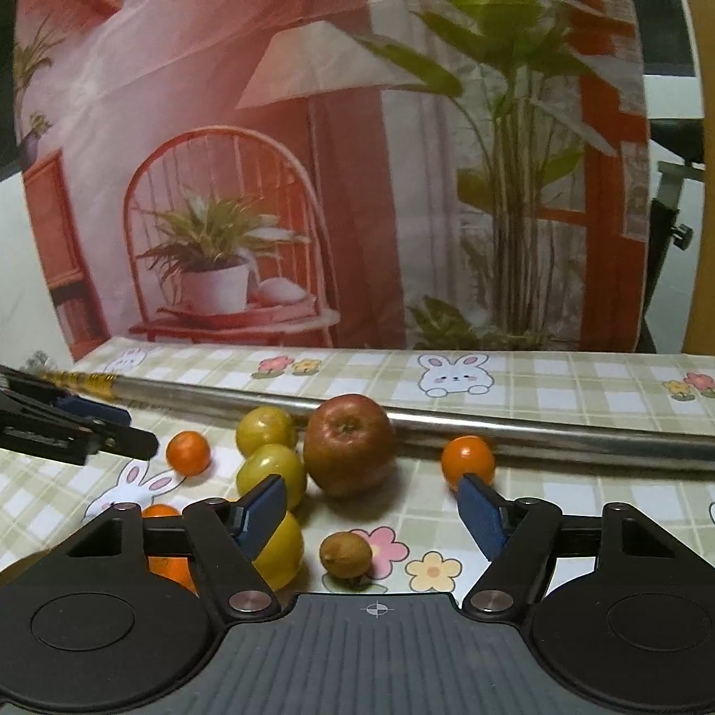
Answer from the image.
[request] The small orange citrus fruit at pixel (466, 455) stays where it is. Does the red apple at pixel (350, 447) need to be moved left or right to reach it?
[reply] right
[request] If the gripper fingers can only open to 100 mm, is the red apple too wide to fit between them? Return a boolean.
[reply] False
